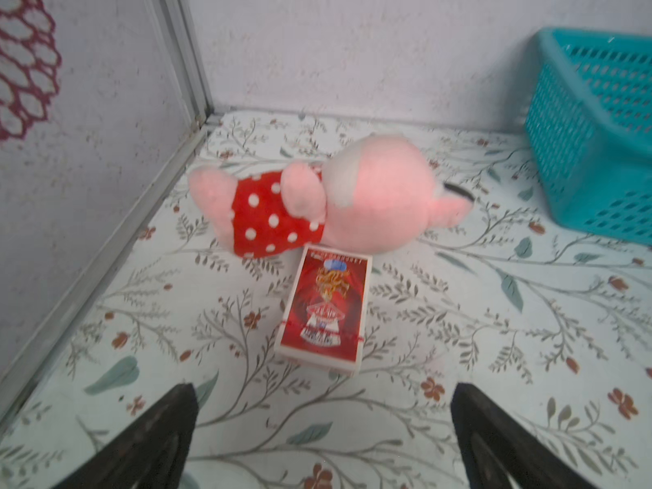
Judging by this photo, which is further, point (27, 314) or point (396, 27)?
point (396, 27)

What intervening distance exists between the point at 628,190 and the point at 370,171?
0.718 ft

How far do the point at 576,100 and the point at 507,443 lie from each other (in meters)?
0.279

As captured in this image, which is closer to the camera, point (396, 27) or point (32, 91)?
point (32, 91)

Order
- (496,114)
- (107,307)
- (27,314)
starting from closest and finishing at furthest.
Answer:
(107,307), (27,314), (496,114)

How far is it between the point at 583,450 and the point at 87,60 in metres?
0.507

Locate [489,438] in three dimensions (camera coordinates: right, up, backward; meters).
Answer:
(0.045, -0.049, -0.075)

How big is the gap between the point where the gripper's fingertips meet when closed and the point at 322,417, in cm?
9.9

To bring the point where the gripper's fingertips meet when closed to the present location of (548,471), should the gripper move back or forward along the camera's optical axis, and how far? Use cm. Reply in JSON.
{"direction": "back", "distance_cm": 3.7}

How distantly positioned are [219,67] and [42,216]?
0.985 feet

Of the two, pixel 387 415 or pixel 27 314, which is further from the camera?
pixel 27 314

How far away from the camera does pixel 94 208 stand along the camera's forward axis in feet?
0.980

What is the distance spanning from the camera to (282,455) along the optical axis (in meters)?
0.165

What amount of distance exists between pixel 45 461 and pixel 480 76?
55.9cm

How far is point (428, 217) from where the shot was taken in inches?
7.75

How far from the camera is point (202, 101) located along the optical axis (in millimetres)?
437

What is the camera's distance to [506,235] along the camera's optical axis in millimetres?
274

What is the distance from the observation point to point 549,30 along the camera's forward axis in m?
0.329

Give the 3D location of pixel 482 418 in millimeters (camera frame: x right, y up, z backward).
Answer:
(44, -46, -77)

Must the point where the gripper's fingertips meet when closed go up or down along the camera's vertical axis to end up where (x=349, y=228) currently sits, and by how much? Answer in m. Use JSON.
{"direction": "up", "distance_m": 0.061}

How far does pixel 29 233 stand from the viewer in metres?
0.238

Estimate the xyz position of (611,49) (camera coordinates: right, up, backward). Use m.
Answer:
(0.345, 0.220, -0.331)

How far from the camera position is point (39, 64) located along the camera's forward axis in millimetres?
231

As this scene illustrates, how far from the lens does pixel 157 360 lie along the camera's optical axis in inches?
7.70

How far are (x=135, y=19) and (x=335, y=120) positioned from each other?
266mm

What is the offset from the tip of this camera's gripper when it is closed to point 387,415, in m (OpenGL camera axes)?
(0.042, -0.054, -0.084)

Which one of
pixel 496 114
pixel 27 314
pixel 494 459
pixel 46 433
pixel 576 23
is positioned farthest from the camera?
pixel 496 114
